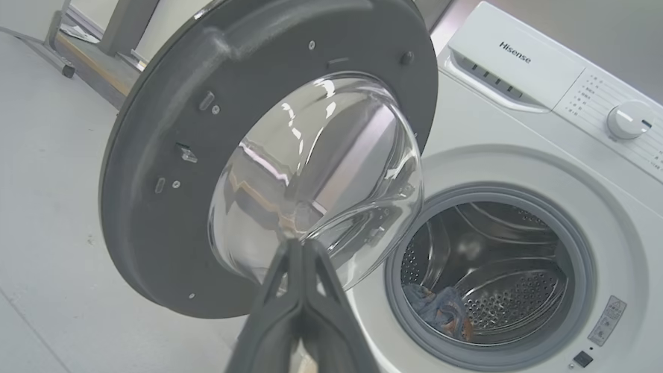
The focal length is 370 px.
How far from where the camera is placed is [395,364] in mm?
694

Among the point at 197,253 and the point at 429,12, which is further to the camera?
the point at 429,12

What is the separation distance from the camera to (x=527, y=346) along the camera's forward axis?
0.632 m

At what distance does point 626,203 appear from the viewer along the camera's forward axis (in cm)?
56.1

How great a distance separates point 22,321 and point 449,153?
77.2 centimetres

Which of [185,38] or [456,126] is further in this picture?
[456,126]

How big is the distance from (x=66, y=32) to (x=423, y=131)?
192.0cm

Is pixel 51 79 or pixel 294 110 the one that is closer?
pixel 294 110

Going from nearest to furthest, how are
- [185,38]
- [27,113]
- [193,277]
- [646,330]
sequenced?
1. [185,38]
2. [193,277]
3. [646,330]
4. [27,113]

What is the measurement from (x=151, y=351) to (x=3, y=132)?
0.801 meters

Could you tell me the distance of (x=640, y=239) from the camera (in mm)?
557

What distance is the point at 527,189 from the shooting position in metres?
0.615

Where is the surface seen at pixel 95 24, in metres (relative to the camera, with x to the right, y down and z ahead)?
(-1.238, -0.852, 1.866)

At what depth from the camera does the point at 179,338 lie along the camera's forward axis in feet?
2.436

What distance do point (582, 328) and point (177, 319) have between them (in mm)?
773

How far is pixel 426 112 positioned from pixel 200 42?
0.330 meters

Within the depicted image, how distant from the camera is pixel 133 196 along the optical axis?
28.7 centimetres

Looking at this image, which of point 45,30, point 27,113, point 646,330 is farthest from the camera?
point 45,30

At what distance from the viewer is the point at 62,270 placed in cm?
70.3

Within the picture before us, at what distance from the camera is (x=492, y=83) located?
612 millimetres

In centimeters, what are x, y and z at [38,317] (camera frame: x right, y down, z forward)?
(-51.1, 22.7, 58.6)

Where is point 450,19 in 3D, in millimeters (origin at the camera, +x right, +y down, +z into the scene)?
(445, -629, 1437)

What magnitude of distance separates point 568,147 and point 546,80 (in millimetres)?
108
